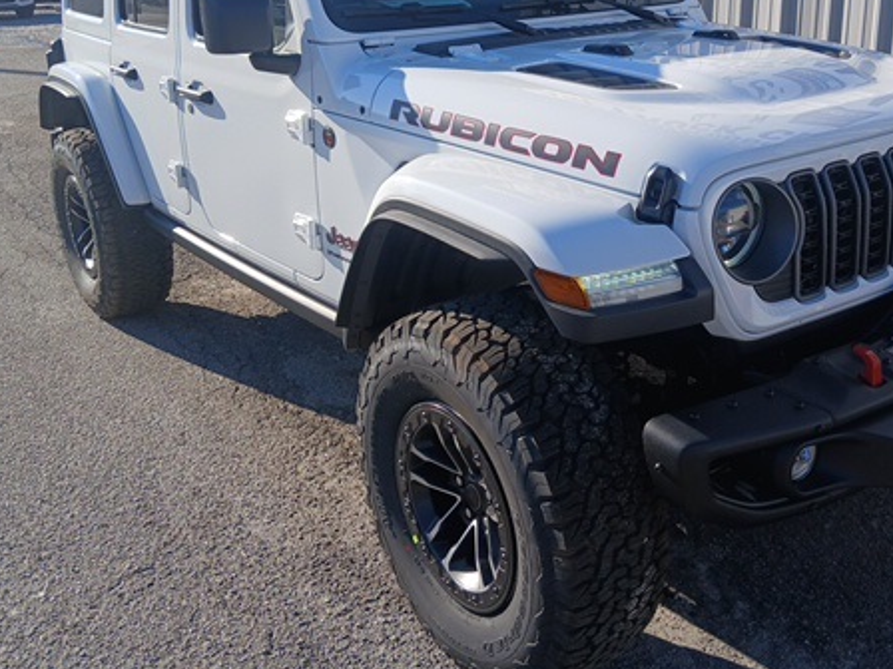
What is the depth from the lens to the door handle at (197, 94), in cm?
338.6
